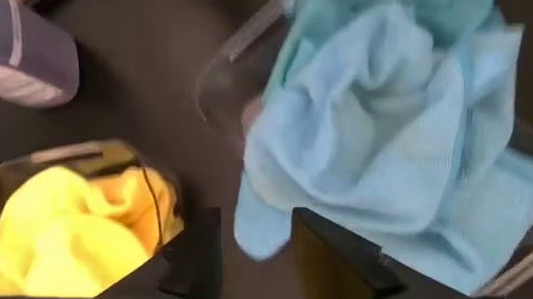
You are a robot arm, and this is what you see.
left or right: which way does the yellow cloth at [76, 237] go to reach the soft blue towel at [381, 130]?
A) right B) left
A) right
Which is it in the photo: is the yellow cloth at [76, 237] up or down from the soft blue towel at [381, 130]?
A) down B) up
A) down
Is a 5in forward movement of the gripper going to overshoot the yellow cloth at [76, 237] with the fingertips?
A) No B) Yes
A) No
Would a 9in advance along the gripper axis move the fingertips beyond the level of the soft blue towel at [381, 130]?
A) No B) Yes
B) Yes
